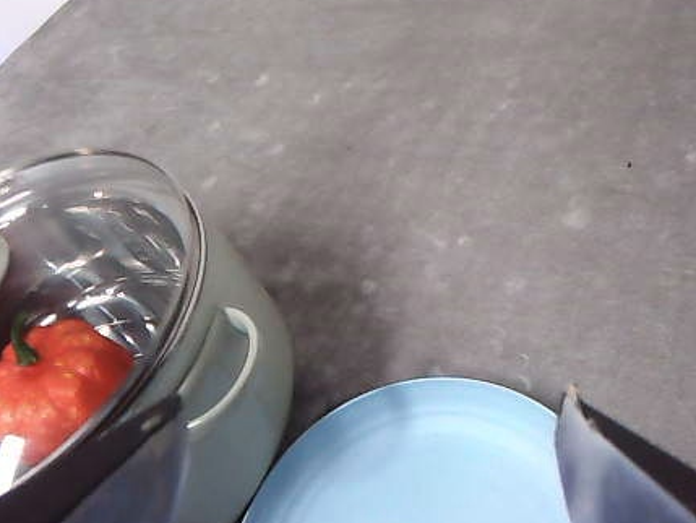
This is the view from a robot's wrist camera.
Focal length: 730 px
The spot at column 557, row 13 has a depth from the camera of 62.3 centimeters.
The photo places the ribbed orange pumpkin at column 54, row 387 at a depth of 38.6 centimeters.
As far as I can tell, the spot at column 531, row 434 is 37.6 centimeters from the camera.
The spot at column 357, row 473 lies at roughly 40.6 centimeters from the camera.
